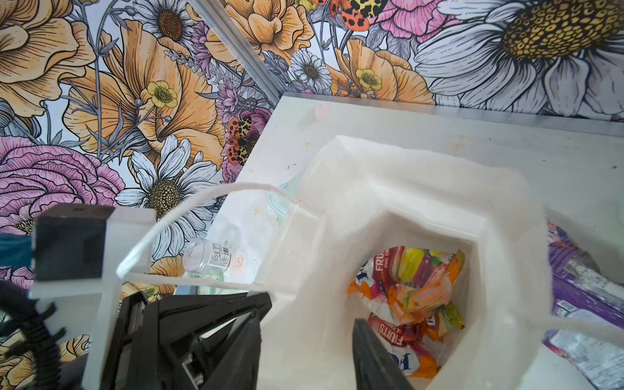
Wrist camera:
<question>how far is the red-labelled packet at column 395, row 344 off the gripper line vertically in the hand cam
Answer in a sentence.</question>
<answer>In the tool frame, the up-or-down offset from the tool line to the red-labelled packet at column 395, row 344 is 19.9 centimetres down.</answer>
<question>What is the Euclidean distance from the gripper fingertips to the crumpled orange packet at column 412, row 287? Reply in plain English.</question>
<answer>Distance from the fingertips to the crumpled orange packet at column 412, row 287: 23.4 centimetres.</answer>
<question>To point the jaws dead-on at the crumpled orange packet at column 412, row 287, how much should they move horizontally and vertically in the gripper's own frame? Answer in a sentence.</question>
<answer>It's 13.8 centimetres to the right and 12.3 centimetres down in the gripper's frame.</answer>
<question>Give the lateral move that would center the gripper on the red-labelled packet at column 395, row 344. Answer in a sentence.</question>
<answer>In the left-right direction, the red-labelled packet at column 395, row 344 is displaced from the claw by 12.3 centimetres to the right.</answer>
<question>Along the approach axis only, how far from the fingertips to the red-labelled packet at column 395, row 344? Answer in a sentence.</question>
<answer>The along-axis distance from the fingertips to the red-labelled packet at column 395, row 344 works out to 12.1 centimetres.</answer>
